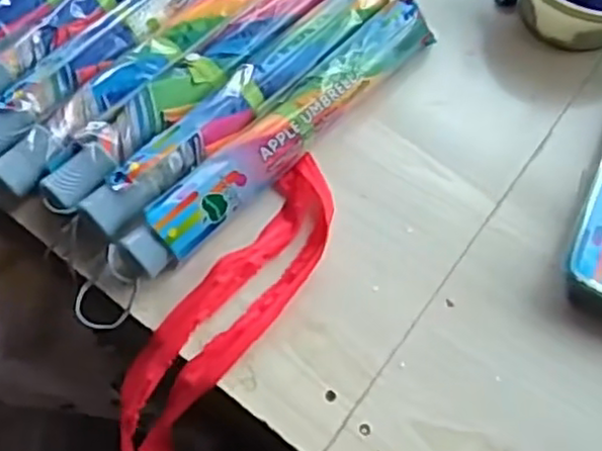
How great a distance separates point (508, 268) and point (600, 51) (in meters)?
0.251

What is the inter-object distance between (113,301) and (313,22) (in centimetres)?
29.1

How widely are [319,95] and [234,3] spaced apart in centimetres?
13.0

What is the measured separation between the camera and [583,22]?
619mm

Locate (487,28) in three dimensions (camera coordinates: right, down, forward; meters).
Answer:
(0.181, -0.192, 0.675)

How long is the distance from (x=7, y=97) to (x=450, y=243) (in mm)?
379

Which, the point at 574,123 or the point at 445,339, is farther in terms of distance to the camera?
the point at 574,123

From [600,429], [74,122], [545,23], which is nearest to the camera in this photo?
[600,429]

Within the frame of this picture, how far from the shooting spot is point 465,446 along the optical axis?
49.4 centimetres

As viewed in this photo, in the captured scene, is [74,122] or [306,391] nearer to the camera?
[306,391]

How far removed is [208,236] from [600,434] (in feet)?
1.019

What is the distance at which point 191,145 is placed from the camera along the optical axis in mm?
544

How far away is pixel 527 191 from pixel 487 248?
0.212ft

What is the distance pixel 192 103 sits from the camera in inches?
22.31

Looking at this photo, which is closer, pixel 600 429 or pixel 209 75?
pixel 600 429

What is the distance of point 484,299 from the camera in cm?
52.8

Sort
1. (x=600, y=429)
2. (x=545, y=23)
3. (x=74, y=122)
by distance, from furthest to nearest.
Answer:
(x=545, y=23) → (x=74, y=122) → (x=600, y=429)

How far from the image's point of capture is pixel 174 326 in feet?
1.689

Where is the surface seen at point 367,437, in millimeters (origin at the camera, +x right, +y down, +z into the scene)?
(45, 145, 492)

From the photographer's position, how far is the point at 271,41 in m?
0.596

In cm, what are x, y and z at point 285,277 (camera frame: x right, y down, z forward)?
(-1.2, 3.9, 53.5)

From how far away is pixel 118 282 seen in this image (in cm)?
53.9

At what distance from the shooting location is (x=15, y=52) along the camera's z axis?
23.33 inches
